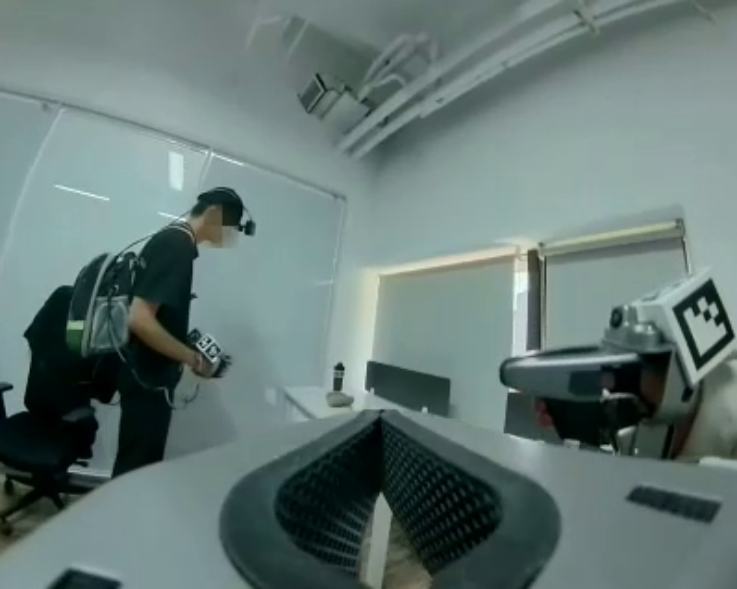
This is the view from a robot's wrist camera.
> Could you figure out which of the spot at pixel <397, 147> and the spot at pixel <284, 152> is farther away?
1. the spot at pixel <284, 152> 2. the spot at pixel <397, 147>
2
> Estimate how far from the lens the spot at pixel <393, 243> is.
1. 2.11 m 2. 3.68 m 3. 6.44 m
1
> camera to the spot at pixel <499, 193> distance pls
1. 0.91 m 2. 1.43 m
2
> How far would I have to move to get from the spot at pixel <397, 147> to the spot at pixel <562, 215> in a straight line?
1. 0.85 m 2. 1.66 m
2
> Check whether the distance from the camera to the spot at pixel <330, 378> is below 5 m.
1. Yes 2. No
1
